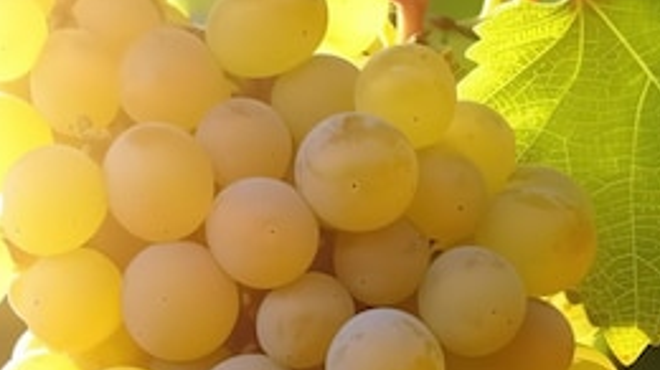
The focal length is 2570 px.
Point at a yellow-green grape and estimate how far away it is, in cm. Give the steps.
Location: (541, 229)
Opposite edges: (511, 178), (574, 285)
Size in the image = sqrt((574 - 511)^2 + (285 - 178)^2) = 124 px
True size ≈ 1.8 cm
Depth = focal length * true size / size in the image = 2570 * 1.8 / 124 = 37.3 cm
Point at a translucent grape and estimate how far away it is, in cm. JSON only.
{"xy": [384, 368], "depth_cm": 35.3}
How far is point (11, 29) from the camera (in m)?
0.381
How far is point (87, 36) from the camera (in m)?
0.383
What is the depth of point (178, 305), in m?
0.367
